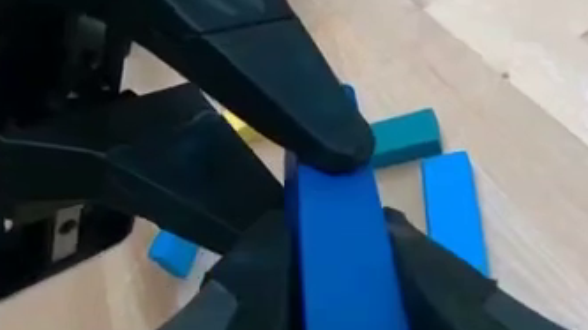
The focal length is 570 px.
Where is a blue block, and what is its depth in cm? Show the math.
Pixel: (447, 168)
Opposite edges: (428, 221), (478, 213)
Span in the image = √((478 - 428)² + (221 - 213)²) = 51 px
True span ≈ 2.5 cm
Distance = focal length × true span / span in the image = 570 × 2.5 / 51 = 27.9 cm
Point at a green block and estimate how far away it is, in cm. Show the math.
Pixel: (408, 133)
Opposite edges: (398, 117), (408, 160)
Span in the image = √((408 - 398)² + (160 - 117)²) = 44 px
True span ≈ 2.6 cm
Distance = focal length × true span / span in the image = 570 × 2.6 / 44 = 33.7 cm
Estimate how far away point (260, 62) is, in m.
0.107
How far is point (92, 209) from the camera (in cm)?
19.2
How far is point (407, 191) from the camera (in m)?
0.319
